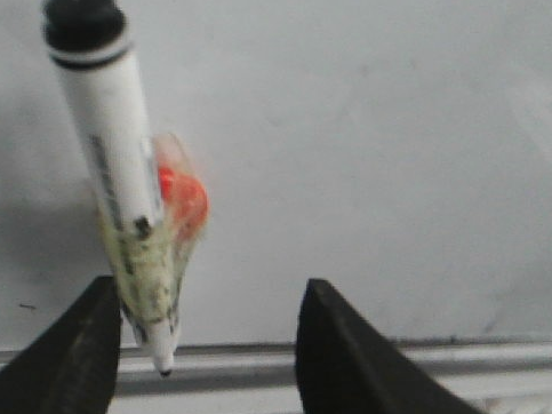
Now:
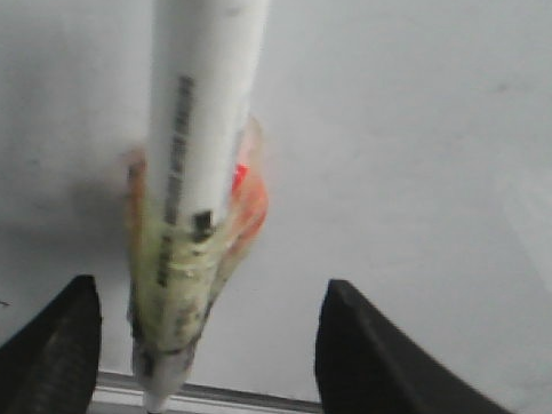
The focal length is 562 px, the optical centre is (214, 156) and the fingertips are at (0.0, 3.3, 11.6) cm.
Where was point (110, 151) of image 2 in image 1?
[76, 181]
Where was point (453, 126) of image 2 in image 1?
[335, 106]
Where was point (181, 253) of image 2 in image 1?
[134, 249]
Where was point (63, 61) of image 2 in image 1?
[24, 125]
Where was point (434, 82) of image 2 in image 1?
[307, 77]
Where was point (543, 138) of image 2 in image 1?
[415, 98]
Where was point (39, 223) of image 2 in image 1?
[39, 243]
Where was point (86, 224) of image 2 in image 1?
[74, 237]
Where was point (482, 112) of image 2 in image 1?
[355, 90]
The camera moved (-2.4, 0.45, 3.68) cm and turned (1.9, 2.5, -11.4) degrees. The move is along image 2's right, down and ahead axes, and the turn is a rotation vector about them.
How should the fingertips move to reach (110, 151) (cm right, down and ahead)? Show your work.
Same point in image 1: (76, 181)
Lens distortion: small
With the camera's turn undone = (76, 181) rotated by (-1.9, -2.5, 11.4) degrees = (46, 169)
Disparity in x = 46 - 110 = -64 px
Pixels from centre = 46 - 214 = -168 px
Depth = (focal length * move right - pixels from centre * move ahead) / disparity = (562 * (-2.4) - (-168) * 3.68) / (-64) = (-1348.8 - (-618.24)) / (-64) = -730.56 / (-64) = 11.4 cm
Right of the camera = (x - centre x) * depth / focal length = (110 - 214) * 11.4 / 562 = -2.1 cm
Down from the camera = (y - centre y) * depth / focal length = (151 - 156) * 11.4 / 562 = -0.1 cm
Offset = (right, down, depth) - fingertips = (-2.1, -0.1, 11.4) - (0.0, 3.3, 11.6) = (-2.1, -3.4, -0.2) cm
Is that point where the fingertips would close? no
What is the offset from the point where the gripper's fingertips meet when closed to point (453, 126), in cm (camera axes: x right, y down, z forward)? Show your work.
Same point in image 1: (335, 106)
Lens distortion: small
With the camera's turn undone = (335, 106) rotated by (-1.9, -2.5, 11.4) degrees = (315, 147)
Disparity in x = 315 - 453 = -138 px
Pixels from centre = 315 - 214 = 101 px
Depth = (focal length * move right - pixels from centre * move ahead) / disparity = (562 * (-2.4) - 101 * 3.68) / (-138) = (-1348.8 - 371.68) / (-138) = -1720.48 / (-138) = 12.5 cm
Right of the camera = (x - centre x) * depth / focal length = (453 - 214) * 12.5 / 562 = 5.3 cm
Down from the camera = (y - centre y) * depth / focal length = (126 - 156) * 12.5 / 562 = -0.7 cm
Offset = (right, down, depth) - fingertips = (5.3, -0.7, 12.5) - (0.0, 3.3, 11.6) = (5.3, -4.0, 0.9) cm
Is that point where the fingertips would close? no
